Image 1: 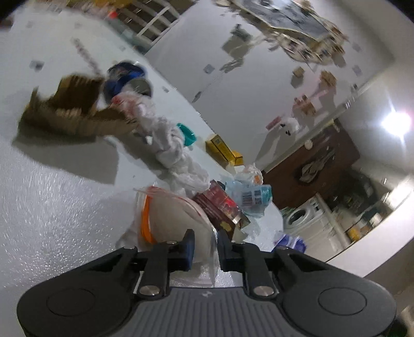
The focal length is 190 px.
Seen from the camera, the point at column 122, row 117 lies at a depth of 17.5 cm.
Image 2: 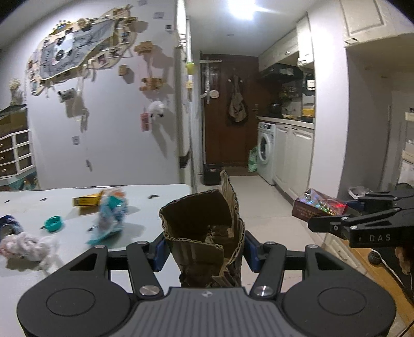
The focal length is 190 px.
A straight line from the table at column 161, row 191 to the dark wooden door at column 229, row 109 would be 276.2 cm long.
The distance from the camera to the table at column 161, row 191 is 54.0 cm.
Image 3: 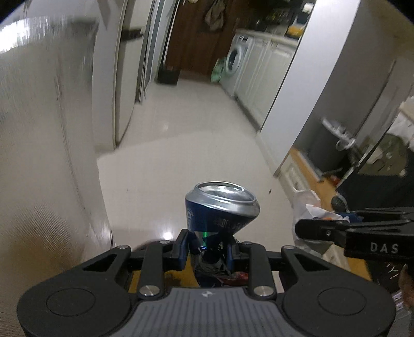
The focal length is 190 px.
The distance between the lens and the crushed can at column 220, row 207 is 11.4 cm.
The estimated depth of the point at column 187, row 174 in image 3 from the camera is 108.7 cm.
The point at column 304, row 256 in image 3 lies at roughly 7.9 cm from the camera.
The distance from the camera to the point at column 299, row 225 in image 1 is 239.6 cm.
